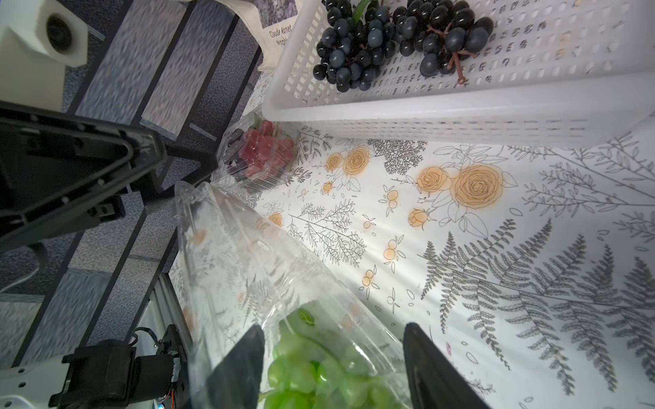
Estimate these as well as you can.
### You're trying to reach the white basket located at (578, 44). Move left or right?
right

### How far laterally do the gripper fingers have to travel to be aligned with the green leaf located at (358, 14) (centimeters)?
right: 3.3 centimeters

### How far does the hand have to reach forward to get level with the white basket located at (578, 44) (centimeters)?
roughly 16.0 centimeters

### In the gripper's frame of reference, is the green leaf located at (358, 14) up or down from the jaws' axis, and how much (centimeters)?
up: 16.0 centimeters

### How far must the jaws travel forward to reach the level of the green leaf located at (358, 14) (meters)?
roughly 0.296 meters

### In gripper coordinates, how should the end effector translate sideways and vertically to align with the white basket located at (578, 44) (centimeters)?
right: 20.0 centimeters, then up: 11.5 centimeters

